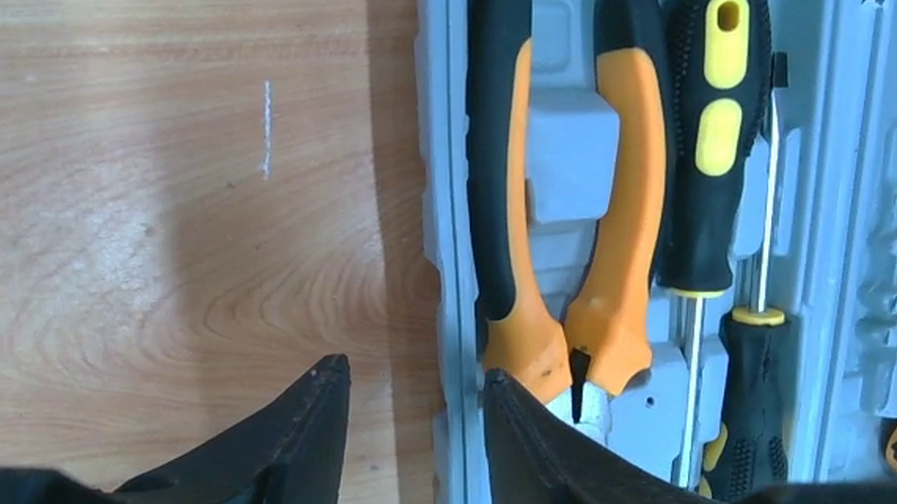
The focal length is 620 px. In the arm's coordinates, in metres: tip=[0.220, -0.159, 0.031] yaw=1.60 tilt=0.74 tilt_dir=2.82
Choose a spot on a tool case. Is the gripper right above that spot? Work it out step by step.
Tool case: pixel (838, 0)
Spot straight below the gripper: (390, 351)
Error right in the image ≈ 0.115 m
Error up in the image ≈ 0.097 m
Image right, in the arm's axes = (cos(yaw), sin(yaw)) = (cos(1.60), sin(1.60)) = (-0.029, 1.000)
Image up, in the arm's axes = (-sin(yaw), cos(yaw)) = (-1.000, -0.029)
Move = error right × image right + error up × image up = 0.115 × (-0.029, 1.000) + 0.097 × (-1.000, -0.029) = (-0.100, 0.112) m
New position = tip + move = (0.220, -0.159) + (-0.100, 0.112) = (0.120, -0.047) m
Length of the move = √((-0.100)² + 0.112²) = 0.150 m
Lined up (within 0.02 m)? 0.150 ≥ 0.02, so no
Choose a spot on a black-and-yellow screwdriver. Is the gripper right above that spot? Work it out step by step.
Black-and-yellow screwdriver: pixel (718, 24)
Spot straight below the gripper: (390, 351)
Error right in the image ≈ 0.078 m
Error up in the image ≈ 0.088 m
Image right, in the arm's axes = (cos(yaw), sin(yaw)) = (cos(1.60), sin(1.60)) = (-0.029, 1.000)
Image up, in the arm's axes = (-sin(yaw), cos(yaw)) = (-1.000, -0.029)
Move = error right × image right + error up × image up = 0.078 × (-0.029, 1.000) + 0.088 × (-1.000, -0.029) = (-0.090, 0.075) m
New position = tip + move = (0.220, -0.159) + (-0.090, 0.075) = (0.130, -0.084) m
Length of the move = √((-0.090)² + 0.075²) = 0.117 m
Lined up (within 0.02 m)? 0.117 ≥ 0.02, so no
